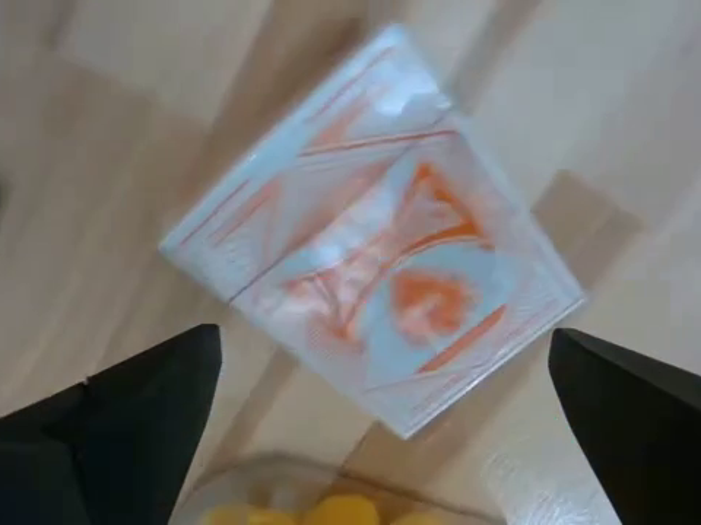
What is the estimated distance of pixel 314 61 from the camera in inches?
4.26

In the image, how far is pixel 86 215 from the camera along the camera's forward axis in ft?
0.369

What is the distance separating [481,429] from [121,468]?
136 mm

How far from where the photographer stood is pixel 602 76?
0.124 metres

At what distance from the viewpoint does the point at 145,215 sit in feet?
0.378

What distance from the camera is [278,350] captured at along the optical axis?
0.140 meters

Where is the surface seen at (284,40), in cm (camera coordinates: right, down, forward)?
(-1.5, -4.9, 10.5)

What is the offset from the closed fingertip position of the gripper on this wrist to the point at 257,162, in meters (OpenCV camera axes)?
(-0.030, -0.043, 0.003)

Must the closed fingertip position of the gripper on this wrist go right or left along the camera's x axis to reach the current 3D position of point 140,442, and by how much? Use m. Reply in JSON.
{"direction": "left", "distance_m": 0.041}

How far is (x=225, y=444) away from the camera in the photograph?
152 mm

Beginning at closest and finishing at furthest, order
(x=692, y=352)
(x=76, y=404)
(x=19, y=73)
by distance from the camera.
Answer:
1. (x=76, y=404)
2. (x=19, y=73)
3. (x=692, y=352)

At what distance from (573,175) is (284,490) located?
132mm

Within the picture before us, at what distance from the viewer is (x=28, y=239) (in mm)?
112

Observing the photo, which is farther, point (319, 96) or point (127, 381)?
point (319, 96)

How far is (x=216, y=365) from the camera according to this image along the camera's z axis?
0.350 ft

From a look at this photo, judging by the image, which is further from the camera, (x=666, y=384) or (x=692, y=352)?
(x=692, y=352)

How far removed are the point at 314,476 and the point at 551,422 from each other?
0.090 metres

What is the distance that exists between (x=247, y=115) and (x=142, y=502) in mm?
82

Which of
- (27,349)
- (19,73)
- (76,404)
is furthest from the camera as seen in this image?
(27,349)

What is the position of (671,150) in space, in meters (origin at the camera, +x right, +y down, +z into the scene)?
(0.092, -0.032, 0.137)

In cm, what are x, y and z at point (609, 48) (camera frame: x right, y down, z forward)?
(6.6, -5.4, 12.1)

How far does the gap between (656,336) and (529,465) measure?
0.226 ft

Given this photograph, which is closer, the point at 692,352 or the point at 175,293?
the point at 175,293

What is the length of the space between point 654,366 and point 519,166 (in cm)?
6.5

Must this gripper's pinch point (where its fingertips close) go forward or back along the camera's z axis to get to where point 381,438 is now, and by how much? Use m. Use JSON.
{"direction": "forward", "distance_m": 0.055}

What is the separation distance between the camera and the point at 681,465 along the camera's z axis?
7.2cm

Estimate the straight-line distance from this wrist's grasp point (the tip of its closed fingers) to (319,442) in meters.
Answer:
0.068
